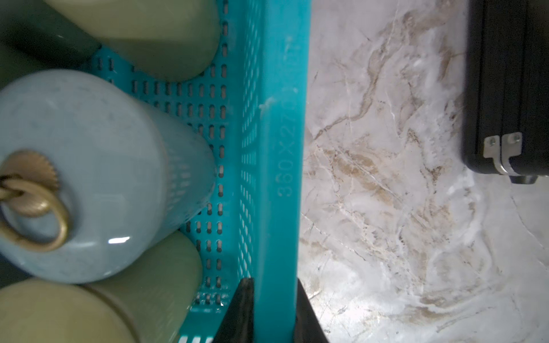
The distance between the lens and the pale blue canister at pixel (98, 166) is 72 mm.
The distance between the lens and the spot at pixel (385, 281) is 173 mm.
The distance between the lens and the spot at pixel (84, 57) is 139 mm.
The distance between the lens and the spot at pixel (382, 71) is 159 mm.
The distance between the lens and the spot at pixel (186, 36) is 110 mm.
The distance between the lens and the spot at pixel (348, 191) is 166 mm.
